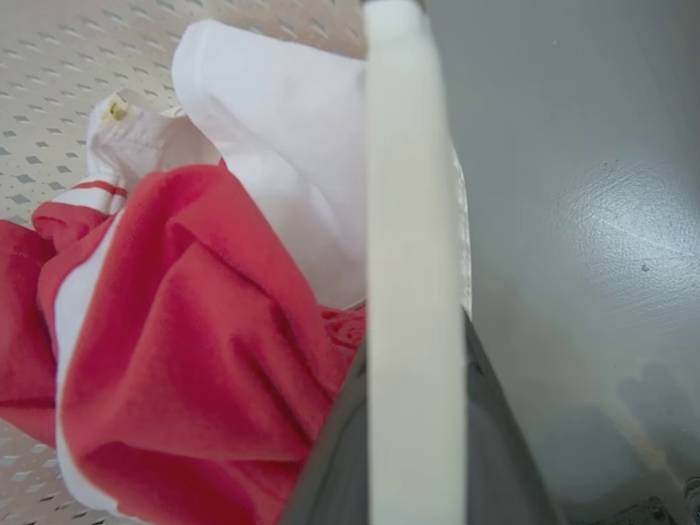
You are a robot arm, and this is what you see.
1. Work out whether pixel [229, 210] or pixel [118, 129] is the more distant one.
Pixel [118, 129].
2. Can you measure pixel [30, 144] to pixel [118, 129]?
About 5.4 centimeters.
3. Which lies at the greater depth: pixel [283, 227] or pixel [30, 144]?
Pixel [30, 144].
